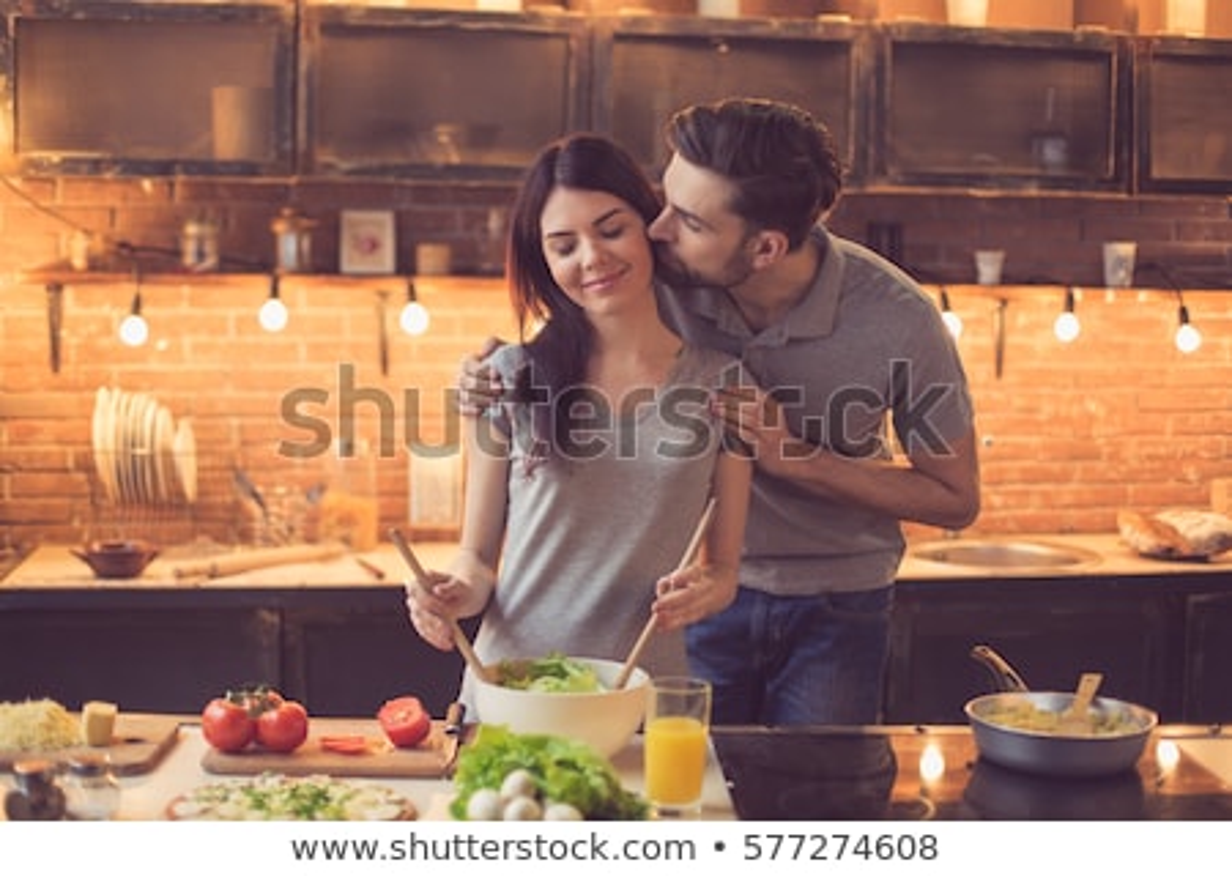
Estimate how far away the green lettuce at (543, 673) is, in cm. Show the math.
Edges: (494, 673), (598, 676)
Real span ≈ 13.0 cm
Span in pixels = sqrt((598 - 494)^2 + (676 - 673)^2) = 104 px
Focal length ≈ 1700 px
Distance from the camera = focal length * real span / span in pixels = 1700 * 13.0 / 104 = 212.5 cm
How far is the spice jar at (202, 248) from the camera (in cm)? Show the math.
Edges: (199, 218), (199, 272)
Real span ≈ 13.1 cm
Span in pixels = 272 - 218 = 54 px
Distance from the camera = focal length * real span / span in pixels = 1700 * 13.1 / 54 = 412.4 cm
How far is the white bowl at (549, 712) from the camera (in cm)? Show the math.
Edges: (471, 678), (642, 723)
Real span ≈ 20.8 cm
Span in pixels = sqrt((642 - 471)^2 + (723 - 678)^2) = 177 px
Distance from the camera = focal length * real span / span in pixels = 1700 * 20.8 / 177 = 199.8 cm
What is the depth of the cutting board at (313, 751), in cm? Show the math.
Edges: (207, 747), (455, 754)
Real span ≈ 29.9 cm
Span in pixels = sqrt((455 - 207)^2 + (754 - 747)^2) = 248 px
Distance from the camera = focal length * real span / span in pixels = 1700 * 29.9 / 248 = 205.0 cm
